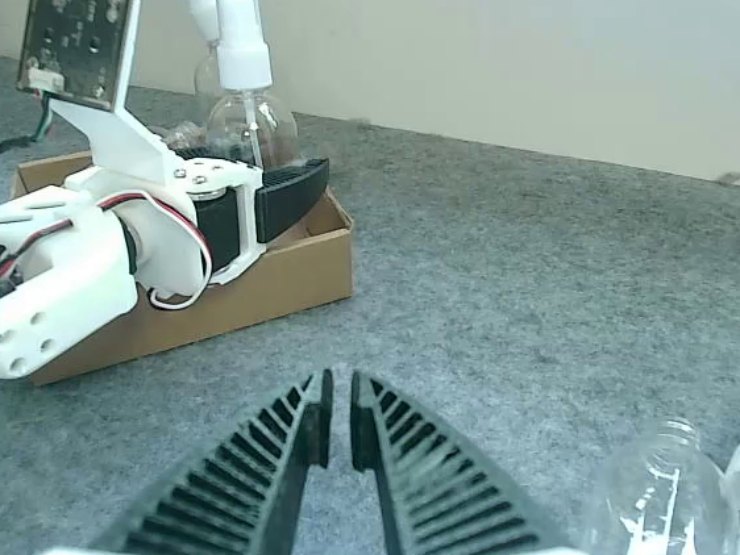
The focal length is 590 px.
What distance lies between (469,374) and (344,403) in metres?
0.058

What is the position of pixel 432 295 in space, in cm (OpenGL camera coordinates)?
(3.2, -0.9, -30.5)

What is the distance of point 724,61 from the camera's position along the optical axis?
352mm

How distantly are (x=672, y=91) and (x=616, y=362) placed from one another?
20.7 centimetres

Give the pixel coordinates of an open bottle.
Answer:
(652, 508)

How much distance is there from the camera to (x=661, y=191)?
0.376 m

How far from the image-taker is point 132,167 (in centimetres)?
21.6

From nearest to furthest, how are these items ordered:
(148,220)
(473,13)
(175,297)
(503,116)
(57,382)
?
(148,220) → (175,297) → (57,382) → (473,13) → (503,116)

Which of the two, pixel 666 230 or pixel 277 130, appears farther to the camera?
pixel 666 230

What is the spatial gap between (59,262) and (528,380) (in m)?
0.187

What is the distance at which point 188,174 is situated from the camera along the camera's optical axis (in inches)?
9.00

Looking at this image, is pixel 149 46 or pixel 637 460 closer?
pixel 637 460

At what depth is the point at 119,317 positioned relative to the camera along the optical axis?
25.6cm

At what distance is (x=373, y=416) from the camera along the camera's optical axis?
11.5 centimetres

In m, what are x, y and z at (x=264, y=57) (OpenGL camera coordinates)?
(-0.046, 0.095, -0.255)

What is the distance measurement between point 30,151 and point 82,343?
276mm

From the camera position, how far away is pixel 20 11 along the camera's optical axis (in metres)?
0.592

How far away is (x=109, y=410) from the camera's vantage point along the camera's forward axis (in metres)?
0.252
